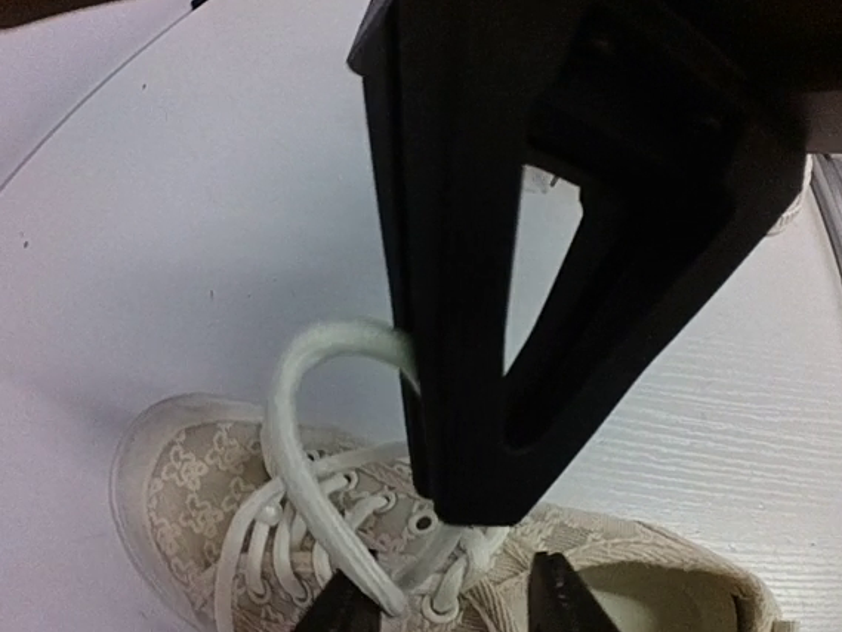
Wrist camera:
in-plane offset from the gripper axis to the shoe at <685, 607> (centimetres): 7 right, 6 down
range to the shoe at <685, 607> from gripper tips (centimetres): 9
